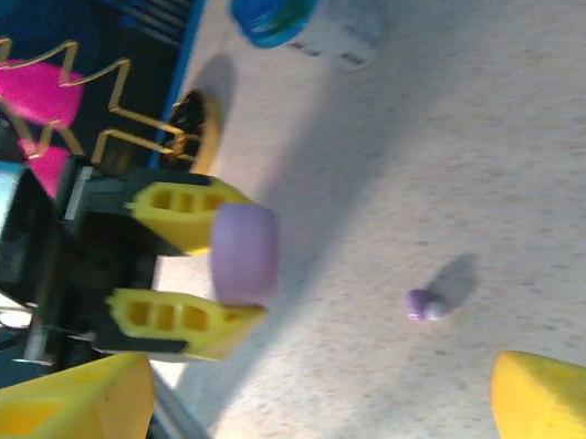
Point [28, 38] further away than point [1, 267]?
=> Yes.
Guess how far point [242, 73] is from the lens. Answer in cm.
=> 56.2 cm.
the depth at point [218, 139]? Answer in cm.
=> 57.1 cm.
